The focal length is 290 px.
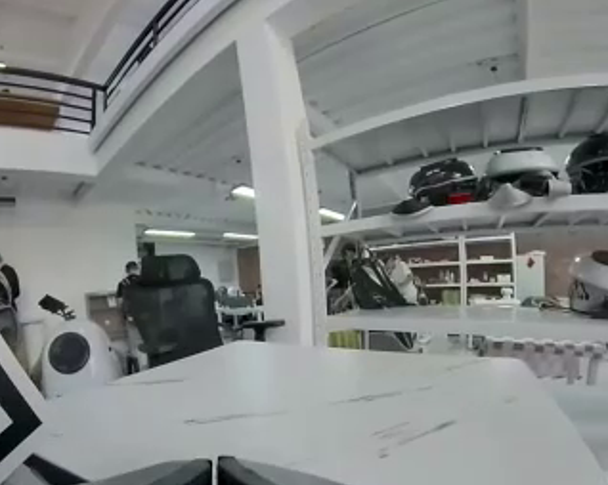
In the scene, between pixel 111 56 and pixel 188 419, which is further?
pixel 111 56

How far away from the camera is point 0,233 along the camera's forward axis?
2499mm

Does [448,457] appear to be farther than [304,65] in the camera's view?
No

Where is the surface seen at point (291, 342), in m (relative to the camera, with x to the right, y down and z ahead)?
(-0.043, 0.452, 1.284)

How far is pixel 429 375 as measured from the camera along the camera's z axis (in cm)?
46.4

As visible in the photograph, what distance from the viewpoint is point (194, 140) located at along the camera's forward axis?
3037mm

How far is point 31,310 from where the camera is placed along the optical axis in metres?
2.635

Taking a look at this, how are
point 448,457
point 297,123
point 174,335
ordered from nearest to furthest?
point 448,457
point 174,335
point 297,123

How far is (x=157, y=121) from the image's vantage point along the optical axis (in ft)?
7.098

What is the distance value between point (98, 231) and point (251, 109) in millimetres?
3479

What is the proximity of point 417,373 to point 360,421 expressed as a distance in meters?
0.216

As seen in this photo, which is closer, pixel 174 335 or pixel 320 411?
pixel 320 411

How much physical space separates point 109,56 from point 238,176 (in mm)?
2944

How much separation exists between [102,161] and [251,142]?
211.2 centimetres

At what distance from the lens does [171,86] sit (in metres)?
1.902

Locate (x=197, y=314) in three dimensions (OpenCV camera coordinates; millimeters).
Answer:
(-534, 358, 1382)

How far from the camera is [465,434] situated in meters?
0.267

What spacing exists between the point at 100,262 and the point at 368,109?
12.910 ft

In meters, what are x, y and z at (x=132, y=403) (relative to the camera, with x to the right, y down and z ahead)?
(-0.244, 0.233, 0.328)

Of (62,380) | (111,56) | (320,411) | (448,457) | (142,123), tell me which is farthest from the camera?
(111,56)

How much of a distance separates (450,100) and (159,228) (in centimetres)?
444.7

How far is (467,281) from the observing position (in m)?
5.283

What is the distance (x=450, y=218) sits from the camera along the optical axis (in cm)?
109.1
